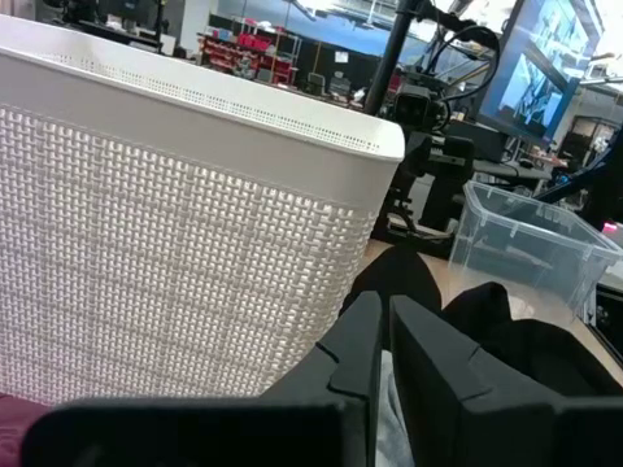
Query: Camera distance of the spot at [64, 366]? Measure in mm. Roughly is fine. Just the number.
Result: 244
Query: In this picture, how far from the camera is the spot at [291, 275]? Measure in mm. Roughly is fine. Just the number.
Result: 193
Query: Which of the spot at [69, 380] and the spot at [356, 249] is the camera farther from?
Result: spot at [69, 380]
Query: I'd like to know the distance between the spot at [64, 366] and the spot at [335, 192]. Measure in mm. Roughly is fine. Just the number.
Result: 187
